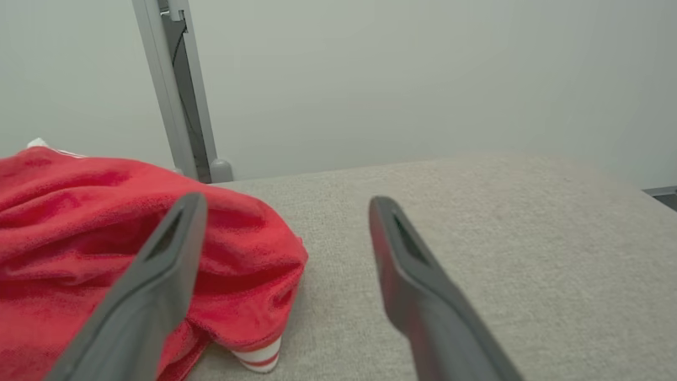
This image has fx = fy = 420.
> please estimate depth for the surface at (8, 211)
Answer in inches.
5.5 in
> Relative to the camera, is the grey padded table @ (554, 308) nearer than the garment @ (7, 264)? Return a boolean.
false
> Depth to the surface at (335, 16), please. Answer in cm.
65.9 cm
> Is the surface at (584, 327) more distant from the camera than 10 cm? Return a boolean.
true
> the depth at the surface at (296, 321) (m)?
0.228 m
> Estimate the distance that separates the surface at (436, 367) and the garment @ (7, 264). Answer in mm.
150 mm
